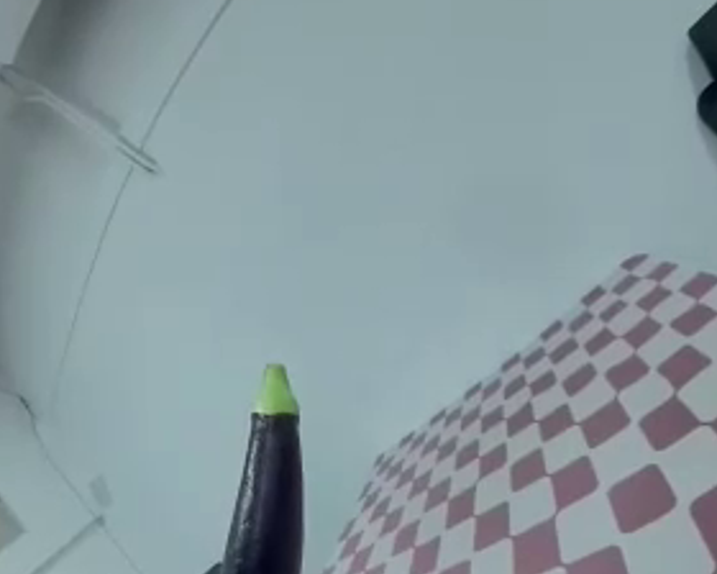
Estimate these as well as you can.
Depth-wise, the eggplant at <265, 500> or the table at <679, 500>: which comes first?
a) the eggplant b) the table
a
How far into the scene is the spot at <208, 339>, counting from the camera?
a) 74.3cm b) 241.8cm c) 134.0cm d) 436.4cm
c
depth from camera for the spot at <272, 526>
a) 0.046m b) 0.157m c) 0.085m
b
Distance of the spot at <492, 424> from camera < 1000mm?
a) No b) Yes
b
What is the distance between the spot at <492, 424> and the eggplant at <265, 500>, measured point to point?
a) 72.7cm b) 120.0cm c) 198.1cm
a
